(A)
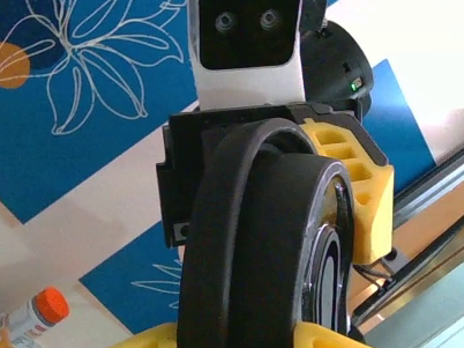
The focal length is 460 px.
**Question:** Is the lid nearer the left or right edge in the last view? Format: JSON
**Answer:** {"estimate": "left"}

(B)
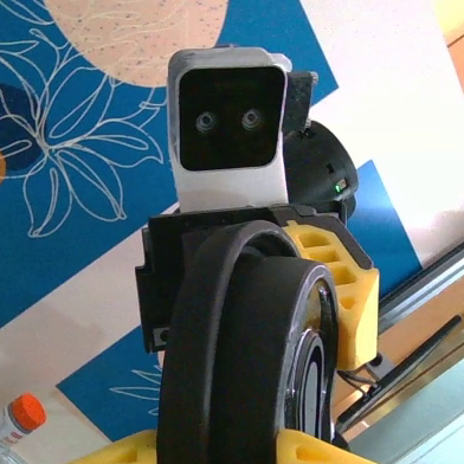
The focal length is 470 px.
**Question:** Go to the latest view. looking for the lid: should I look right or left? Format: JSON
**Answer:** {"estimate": "left"}

